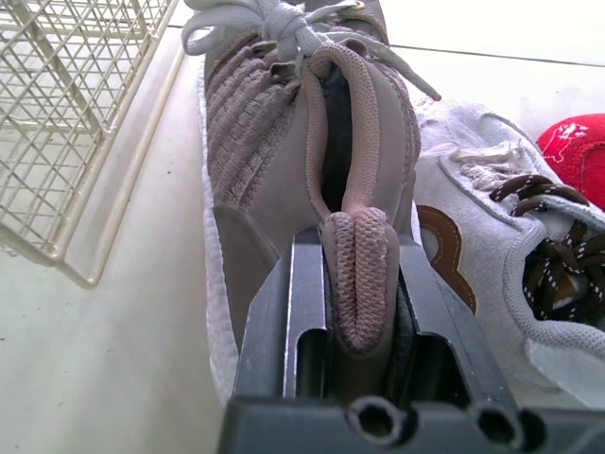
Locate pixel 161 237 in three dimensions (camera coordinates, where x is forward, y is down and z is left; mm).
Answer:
(186, 7, 71)

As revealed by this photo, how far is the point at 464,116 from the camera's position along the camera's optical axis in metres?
0.181

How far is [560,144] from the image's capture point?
16.7 centimetres

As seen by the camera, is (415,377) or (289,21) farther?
(289,21)

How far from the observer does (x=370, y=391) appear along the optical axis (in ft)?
0.216

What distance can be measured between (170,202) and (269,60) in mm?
104

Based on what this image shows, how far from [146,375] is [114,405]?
15 millimetres

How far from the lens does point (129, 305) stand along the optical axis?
0.552 feet

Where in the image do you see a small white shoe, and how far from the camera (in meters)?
[473,256], 0.141 meters

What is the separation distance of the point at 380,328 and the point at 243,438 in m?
0.031

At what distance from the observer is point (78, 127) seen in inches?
8.49

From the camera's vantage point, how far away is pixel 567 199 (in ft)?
0.471

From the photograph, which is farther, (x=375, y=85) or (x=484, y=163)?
(x=484, y=163)

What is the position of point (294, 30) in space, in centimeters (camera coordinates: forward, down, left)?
(11.9, -6.2, 0.3)

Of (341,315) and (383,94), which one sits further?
(383,94)

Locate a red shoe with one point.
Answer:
[577, 142]

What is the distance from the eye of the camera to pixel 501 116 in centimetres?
18.1

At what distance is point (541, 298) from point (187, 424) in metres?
0.141

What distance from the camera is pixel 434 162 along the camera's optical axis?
0.149 metres
